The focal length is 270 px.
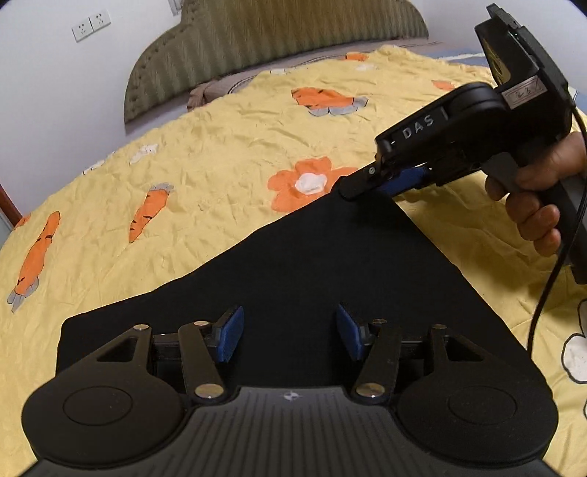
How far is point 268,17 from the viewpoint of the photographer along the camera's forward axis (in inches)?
38.01

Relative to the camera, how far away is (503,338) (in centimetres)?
11.9

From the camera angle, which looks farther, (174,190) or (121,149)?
(121,149)

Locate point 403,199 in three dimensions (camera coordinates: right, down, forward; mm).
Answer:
(98, -41, 228)

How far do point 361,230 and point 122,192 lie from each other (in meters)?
0.36

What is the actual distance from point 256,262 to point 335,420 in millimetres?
143

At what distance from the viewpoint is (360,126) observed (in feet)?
1.12

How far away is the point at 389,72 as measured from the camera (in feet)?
1.74

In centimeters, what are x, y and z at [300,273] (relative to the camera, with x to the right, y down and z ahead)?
(0.5, 1.9, 18.0)

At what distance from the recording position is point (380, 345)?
0.271 feet

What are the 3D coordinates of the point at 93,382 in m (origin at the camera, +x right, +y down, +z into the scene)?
(-0.055, 0.038, 0.054)

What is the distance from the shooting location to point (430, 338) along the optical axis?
85 millimetres

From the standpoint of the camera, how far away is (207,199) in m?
0.29

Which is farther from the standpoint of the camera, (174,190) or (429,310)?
(174,190)

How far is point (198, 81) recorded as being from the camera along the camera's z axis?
3.333 ft

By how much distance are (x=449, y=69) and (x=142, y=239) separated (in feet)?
2.71

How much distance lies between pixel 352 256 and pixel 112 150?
4.159ft

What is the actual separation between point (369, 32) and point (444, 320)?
1.79 metres

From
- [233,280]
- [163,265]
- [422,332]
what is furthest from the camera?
[163,265]

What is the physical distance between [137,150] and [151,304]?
439mm

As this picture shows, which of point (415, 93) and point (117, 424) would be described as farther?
point (415, 93)

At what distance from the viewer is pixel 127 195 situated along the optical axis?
348mm

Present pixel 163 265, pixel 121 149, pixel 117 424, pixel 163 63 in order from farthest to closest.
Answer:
1. pixel 163 63
2. pixel 121 149
3. pixel 163 265
4. pixel 117 424
